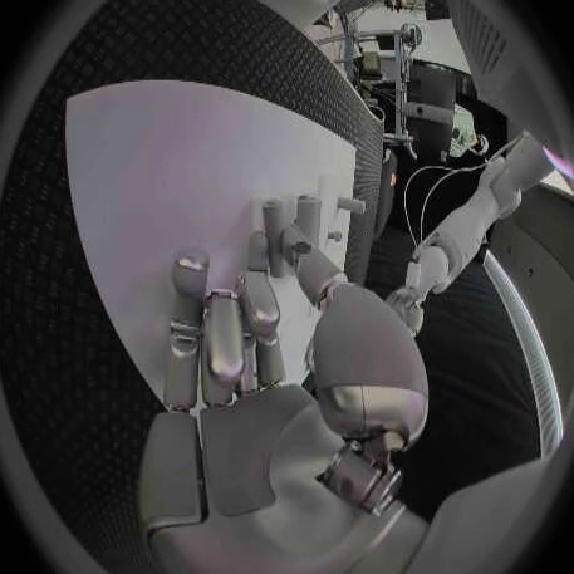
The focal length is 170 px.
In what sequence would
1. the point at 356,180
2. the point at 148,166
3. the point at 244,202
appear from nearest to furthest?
the point at 148,166 < the point at 244,202 < the point at 356,180

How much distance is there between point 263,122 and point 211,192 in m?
0.065

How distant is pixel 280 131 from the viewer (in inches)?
4.96

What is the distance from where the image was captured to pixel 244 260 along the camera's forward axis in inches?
5.29

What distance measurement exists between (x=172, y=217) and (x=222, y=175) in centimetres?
4.1

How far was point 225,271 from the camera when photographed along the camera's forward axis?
12.2cm

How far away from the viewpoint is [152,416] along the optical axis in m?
0.094

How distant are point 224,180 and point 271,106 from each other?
0.071 m

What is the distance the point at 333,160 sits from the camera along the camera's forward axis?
0.215m

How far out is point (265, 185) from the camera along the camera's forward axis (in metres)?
0.131

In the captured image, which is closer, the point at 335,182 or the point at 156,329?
the point at 156,329

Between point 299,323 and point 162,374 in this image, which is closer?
point 162,374

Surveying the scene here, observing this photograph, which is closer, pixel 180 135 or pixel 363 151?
pixel 180 135

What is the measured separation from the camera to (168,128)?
0.062m

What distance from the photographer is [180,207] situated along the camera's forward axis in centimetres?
8.3

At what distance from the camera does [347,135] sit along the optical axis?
0.240 m

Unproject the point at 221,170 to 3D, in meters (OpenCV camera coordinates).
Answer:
(-0.043, -0.062, 0.097)

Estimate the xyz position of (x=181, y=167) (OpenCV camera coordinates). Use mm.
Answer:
(-60, -55, 76)

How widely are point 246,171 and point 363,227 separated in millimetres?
451

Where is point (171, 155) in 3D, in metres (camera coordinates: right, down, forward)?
(-0.064, -0.058, 0.069)

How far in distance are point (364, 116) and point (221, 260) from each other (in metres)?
0.425

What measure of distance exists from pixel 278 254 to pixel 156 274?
8.9 cm

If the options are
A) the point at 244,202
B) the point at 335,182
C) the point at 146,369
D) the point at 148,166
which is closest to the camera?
the point at 148,166
